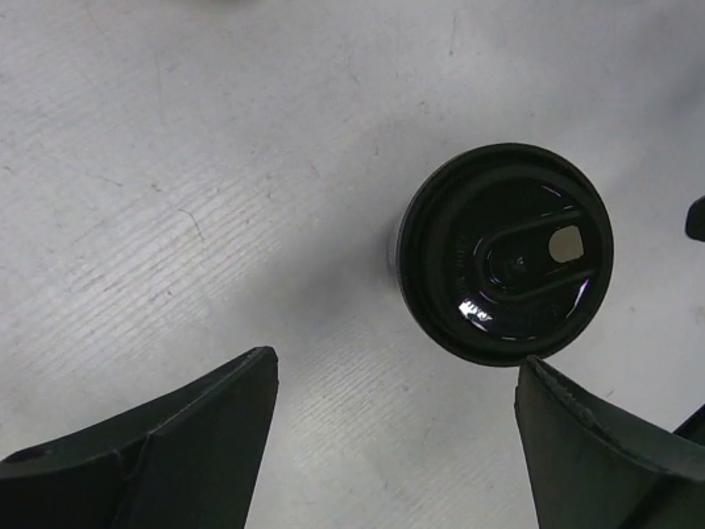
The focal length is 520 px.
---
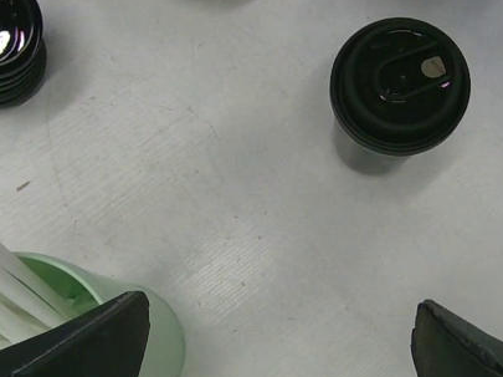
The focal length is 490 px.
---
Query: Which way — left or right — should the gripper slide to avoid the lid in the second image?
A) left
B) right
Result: A) left
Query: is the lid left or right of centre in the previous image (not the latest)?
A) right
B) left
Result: A) right
